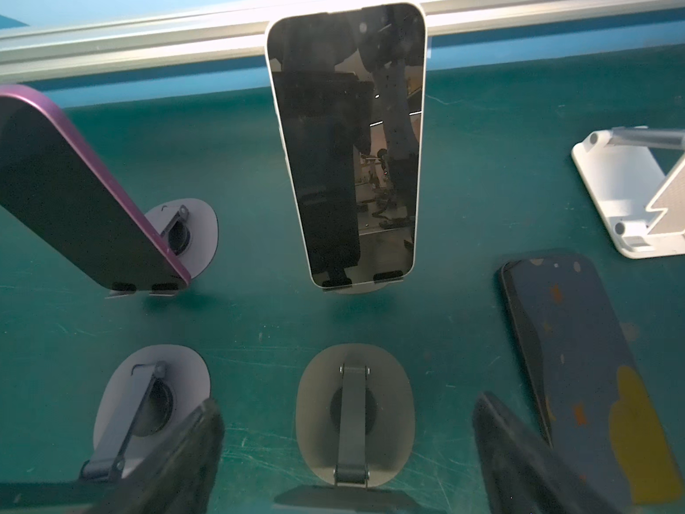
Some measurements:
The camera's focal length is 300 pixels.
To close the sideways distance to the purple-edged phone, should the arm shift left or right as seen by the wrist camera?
Left
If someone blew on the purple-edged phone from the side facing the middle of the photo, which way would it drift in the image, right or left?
Left
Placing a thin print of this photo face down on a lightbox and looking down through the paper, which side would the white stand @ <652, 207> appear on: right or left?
Left
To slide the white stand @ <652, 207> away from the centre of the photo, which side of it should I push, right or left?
Left
